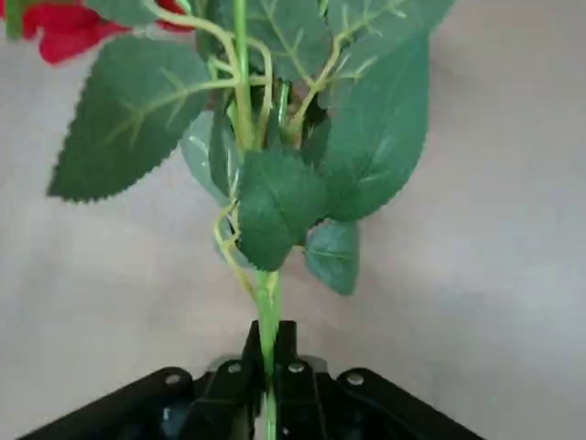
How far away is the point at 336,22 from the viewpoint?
3.94 inches

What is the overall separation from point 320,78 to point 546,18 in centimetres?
24.7

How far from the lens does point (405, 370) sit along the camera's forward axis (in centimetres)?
24.1

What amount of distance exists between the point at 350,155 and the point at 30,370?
0.254 meters

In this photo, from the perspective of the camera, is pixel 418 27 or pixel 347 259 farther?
pixel 347 259

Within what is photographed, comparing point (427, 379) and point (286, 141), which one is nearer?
point (286, 141)

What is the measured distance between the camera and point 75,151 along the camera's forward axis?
78 mm

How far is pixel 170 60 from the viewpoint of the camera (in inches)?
3.59

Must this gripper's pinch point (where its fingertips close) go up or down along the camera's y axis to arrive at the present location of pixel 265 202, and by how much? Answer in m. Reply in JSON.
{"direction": "up", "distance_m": 0.056}

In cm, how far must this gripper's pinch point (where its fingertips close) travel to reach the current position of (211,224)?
10.6

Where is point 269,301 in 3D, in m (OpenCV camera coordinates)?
(-0.009, 0.027, 0.124)

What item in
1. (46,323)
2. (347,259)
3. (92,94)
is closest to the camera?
(92,94)

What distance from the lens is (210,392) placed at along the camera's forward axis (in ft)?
0.309

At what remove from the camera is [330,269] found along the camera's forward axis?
0.133 metres

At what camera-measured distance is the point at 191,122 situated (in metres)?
0.098

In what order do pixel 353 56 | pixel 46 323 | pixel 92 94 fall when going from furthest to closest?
pixel 46 323, pixel 353 56, pixel 92 94

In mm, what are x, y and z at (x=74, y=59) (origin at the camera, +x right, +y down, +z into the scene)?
(-146, -110, 234)

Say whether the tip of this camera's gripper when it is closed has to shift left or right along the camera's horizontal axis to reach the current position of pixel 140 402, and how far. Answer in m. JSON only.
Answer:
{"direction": "left", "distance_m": 0.032}

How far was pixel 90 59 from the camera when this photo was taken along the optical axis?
231 millimetres

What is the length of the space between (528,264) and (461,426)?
20.6 cm

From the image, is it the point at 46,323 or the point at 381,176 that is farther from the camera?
the point at 46,323

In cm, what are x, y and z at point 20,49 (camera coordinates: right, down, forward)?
(-18.0, -11.5, 23.1)

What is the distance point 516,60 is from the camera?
249 mm

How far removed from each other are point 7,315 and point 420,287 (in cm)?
27.3

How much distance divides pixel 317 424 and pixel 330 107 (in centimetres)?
8.2

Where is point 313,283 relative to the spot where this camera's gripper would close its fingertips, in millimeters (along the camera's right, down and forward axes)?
(21, -11, 83)

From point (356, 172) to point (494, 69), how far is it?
21.4 centimetres
